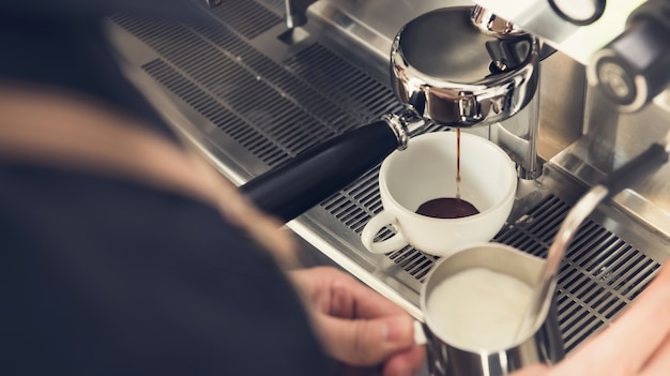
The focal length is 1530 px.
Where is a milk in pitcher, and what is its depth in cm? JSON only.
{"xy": [478, 309], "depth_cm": 87.5}
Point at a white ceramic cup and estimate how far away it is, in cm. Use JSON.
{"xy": [439, 182], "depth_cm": 108.5}
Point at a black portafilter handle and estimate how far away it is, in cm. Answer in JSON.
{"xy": [322, 169], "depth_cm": 98.9}
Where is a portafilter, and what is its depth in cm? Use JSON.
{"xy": [427, 92], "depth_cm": 95.3}
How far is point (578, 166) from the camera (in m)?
1.122
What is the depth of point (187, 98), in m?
1.246
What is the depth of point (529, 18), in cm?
91.7
